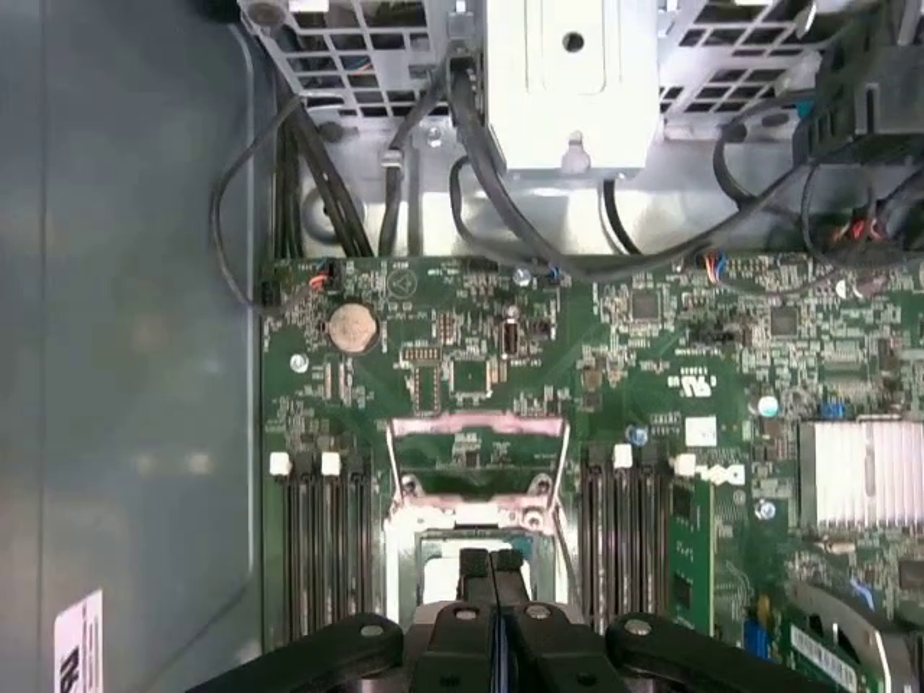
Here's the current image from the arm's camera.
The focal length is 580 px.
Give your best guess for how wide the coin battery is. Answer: about 2.1 centimeters
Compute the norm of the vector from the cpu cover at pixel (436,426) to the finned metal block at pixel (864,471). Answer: about 17.3 centimeters
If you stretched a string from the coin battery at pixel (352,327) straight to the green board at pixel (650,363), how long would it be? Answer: about 12.5 centimeters
